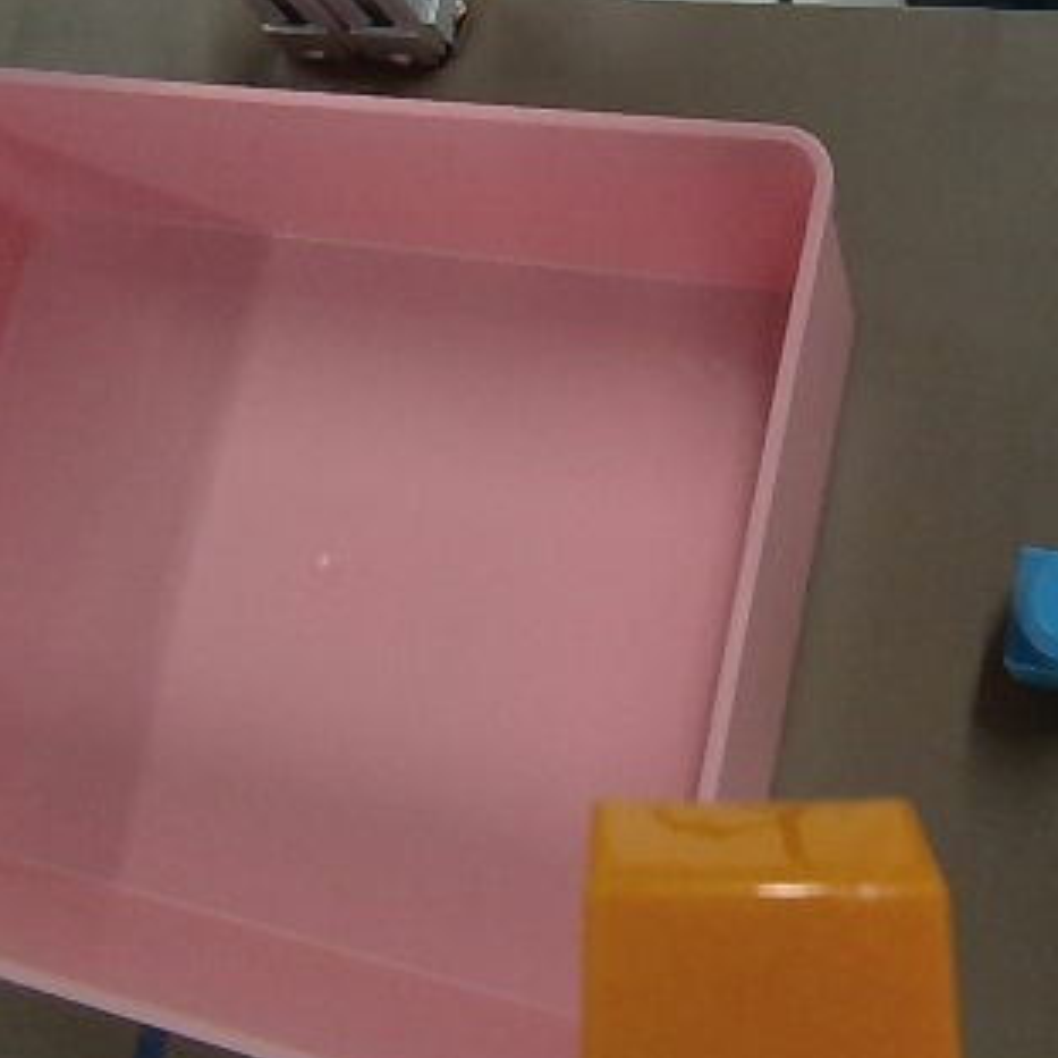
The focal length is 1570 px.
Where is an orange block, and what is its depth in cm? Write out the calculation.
Pixel: (770, 957)
Opposite edges: (583, 1023), (954, 1023)
Span in the image = 954 - 583 = 371 px
Physical span ≈ 3.1 cm
Distance = focal length × physical span / span in the image = 1570 × 3.1 / 371 = 13.1 cm
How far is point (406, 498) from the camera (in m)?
0.50
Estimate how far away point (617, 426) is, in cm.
48.5
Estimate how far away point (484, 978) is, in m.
0.45
